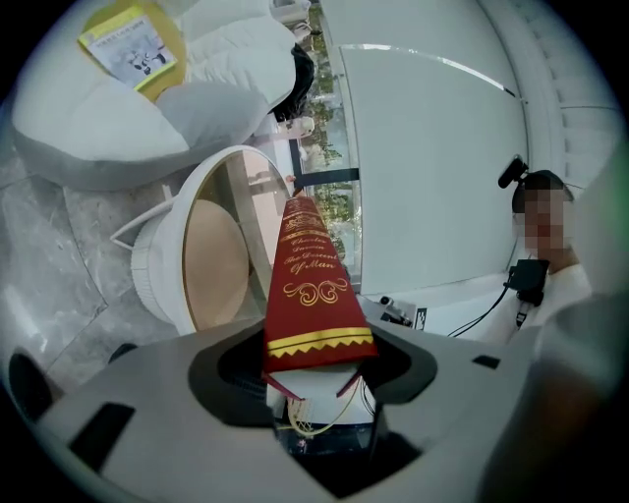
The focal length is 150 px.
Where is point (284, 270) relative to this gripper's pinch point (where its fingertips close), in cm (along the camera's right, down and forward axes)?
(-3.1, -3.6, 0.2)

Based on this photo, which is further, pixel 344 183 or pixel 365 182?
pixel 344 183

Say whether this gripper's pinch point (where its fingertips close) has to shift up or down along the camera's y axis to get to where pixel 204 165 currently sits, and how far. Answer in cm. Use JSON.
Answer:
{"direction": "up", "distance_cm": 17.4}

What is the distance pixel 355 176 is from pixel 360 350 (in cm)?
93.8

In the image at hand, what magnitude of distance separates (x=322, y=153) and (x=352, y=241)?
736 millimetres

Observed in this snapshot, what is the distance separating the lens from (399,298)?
3.435 feet

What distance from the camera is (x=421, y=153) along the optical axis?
676 mm

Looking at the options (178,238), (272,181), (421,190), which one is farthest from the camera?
(421,190)

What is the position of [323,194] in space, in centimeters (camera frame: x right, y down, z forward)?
(7.1, -41.5, 109.7)

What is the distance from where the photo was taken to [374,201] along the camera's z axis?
0.823 m

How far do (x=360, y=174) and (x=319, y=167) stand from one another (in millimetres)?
387

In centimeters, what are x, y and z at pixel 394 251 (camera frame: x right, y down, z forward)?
(55.1, 2.9, 94.5)

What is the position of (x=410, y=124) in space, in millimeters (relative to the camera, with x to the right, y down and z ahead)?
(554, -718, 614)

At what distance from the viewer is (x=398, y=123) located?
24.53 inches

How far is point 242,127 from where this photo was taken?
282 millimetres

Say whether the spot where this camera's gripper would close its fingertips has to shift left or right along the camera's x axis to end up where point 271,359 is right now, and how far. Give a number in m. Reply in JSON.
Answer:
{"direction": "left", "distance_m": 0.032}

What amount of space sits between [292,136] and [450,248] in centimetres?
130.8

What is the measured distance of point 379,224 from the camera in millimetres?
876

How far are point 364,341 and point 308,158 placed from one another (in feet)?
3.689

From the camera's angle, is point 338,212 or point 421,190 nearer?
point 421,190

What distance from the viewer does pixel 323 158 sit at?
3.318 ft

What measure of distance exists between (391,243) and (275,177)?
0.817m

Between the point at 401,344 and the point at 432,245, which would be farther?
the point at 432,245

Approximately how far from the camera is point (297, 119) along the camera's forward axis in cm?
57.3

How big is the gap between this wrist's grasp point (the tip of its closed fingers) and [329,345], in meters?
0.041

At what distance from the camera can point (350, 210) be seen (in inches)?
43.37

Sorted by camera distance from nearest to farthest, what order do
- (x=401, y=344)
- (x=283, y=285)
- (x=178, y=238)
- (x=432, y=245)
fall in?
(x=401, y=344), (x=283, y=285), (x=178, y=238), (x=432, y=245)
